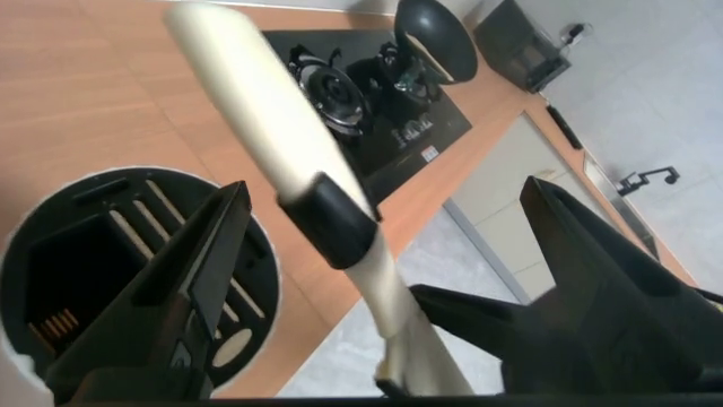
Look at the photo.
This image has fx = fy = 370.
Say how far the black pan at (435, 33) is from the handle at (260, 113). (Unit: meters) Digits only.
0.861
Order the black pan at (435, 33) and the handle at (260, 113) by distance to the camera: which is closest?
handle
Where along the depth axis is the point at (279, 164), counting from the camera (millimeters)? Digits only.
90
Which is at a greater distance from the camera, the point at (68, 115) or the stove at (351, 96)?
stove at (351, 96)
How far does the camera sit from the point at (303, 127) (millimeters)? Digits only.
93
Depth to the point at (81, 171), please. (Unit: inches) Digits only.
14.2
